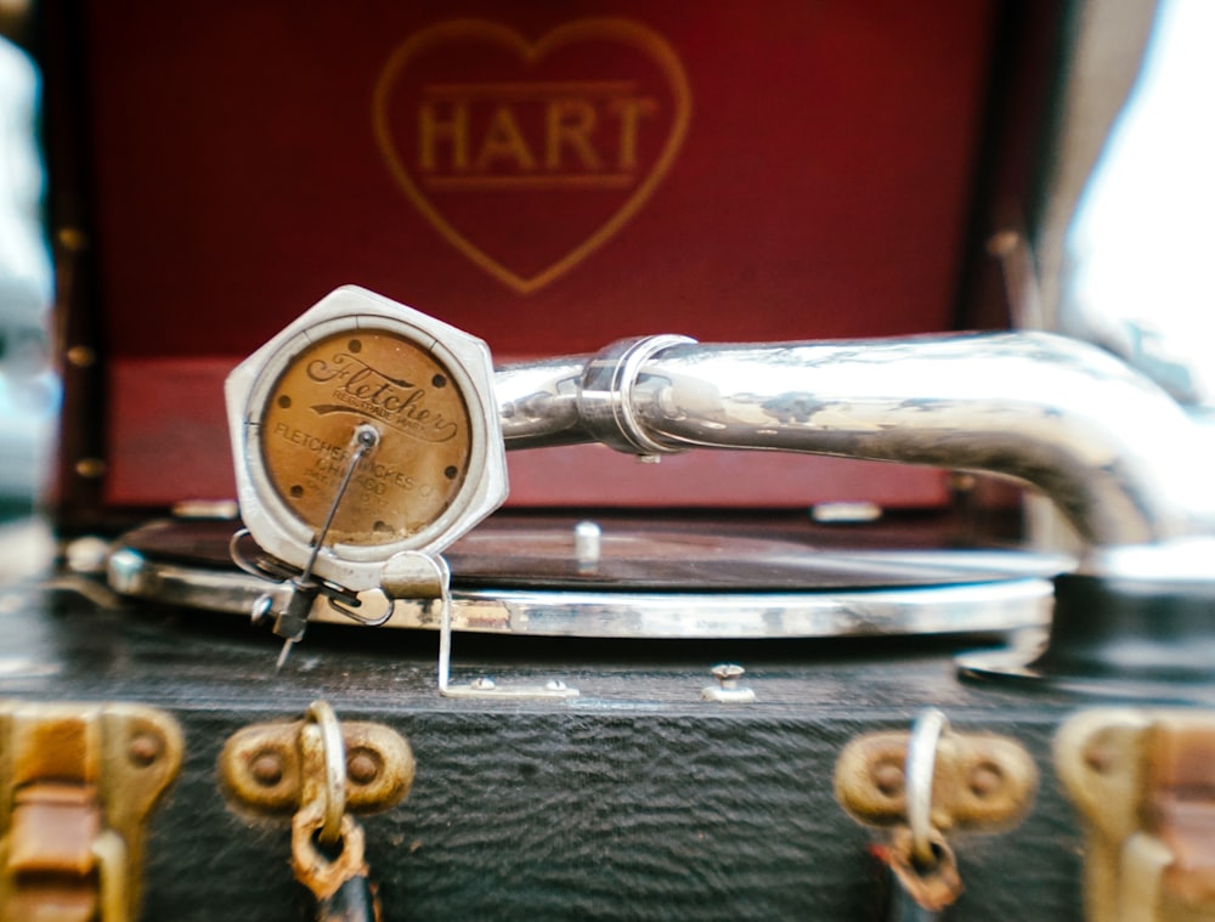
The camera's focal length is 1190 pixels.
What's the depth of the worn brass hardware at <956, 780> in this frame? Reply in plain English. -> I'd estimate 0.256 metres.
Is it the case that the turntable platter is closer to the camera than point <129, 573>? -> yes
Could you estimate how far point <338, 430> is from the camera? Reply in plain English. -> 0.277 metres.
Quick one: depth of point <1106, 522>? Reply in plain English. -> Maybe 0.278 metres.
How far from the camera would you say point <1026, 440> is? Reply in plain English. -> I'd estimate 0.278 metres.
